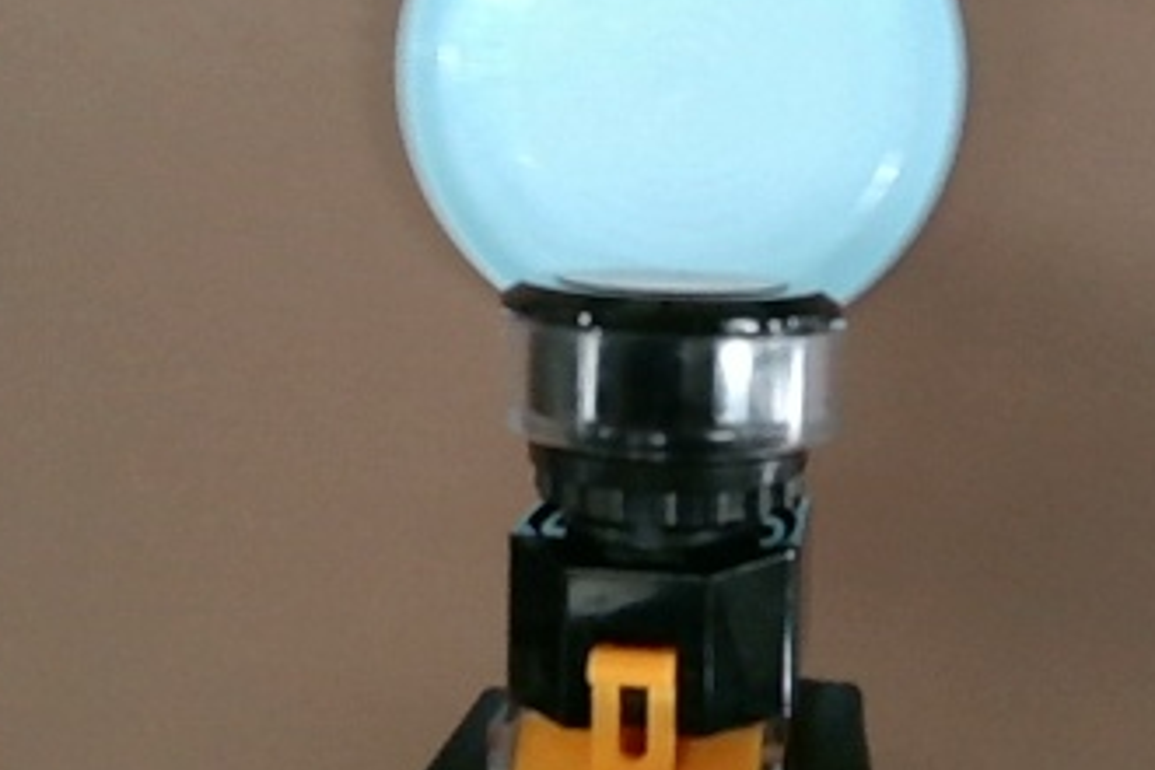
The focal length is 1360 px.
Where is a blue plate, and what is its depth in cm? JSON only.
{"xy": [680, 43], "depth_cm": 46.2}
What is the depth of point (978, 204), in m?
0.487
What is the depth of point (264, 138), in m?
0.459
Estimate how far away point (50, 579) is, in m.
0.478
